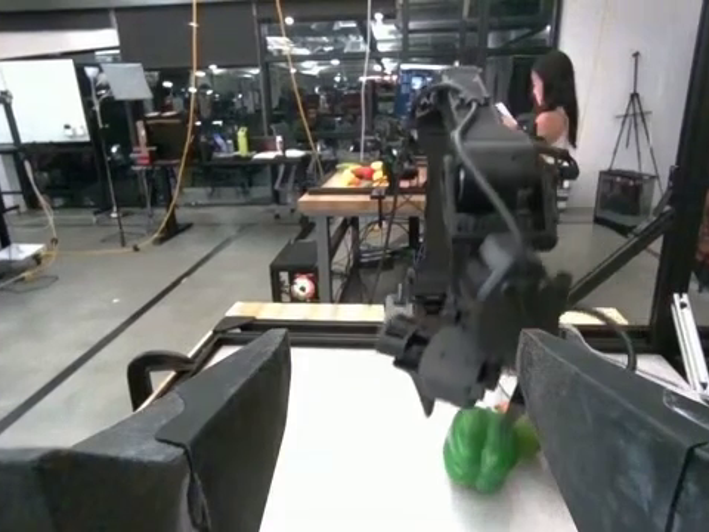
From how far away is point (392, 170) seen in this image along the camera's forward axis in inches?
81.78

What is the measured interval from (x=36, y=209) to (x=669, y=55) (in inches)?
248.12

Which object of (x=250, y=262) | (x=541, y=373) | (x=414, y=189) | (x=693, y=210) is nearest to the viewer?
(x=541, y=373)

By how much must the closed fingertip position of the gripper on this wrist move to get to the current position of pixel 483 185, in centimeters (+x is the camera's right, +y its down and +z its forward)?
(8.4, -8.0, 24.4)

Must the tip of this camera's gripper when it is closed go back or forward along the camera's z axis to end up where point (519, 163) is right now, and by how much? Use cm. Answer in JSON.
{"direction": "forward", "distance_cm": 25.7}

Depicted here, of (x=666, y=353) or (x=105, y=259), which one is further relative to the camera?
(x=105, y=259)

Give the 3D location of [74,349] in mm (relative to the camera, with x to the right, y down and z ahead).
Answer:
(-1444, 431, 2466)

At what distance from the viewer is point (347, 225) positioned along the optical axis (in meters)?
2.882

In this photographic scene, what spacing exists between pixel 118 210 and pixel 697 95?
15.704 feet

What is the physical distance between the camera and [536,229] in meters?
0.373

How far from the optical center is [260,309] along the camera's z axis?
37.32 inches

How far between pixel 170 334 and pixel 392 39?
3344mm

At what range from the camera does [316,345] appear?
0.819m

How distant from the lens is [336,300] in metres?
2.361

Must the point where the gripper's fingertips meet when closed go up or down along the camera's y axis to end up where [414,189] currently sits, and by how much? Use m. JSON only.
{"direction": "up", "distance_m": 0.336}

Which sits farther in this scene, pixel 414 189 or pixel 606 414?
pixel 414 189

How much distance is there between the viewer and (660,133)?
15.208 feet

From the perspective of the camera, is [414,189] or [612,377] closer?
[612,377]

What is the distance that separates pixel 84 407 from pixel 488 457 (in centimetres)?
199.7

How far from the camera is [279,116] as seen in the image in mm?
4503

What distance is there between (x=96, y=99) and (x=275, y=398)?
450.8 centimetres

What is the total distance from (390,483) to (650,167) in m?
5.330

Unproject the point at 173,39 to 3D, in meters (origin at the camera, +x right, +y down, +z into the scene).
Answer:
(-1.639, -2.055, 4.346)

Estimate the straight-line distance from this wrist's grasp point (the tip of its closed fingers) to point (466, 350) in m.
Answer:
0.283

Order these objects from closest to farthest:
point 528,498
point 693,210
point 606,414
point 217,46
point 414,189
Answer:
point 606,414 < point 528,498 < point 693,210 < point 414,189 < point 217,46

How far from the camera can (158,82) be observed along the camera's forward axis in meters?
4.399

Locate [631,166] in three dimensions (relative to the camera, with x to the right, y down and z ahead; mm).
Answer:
(2828, -1018, 4819)
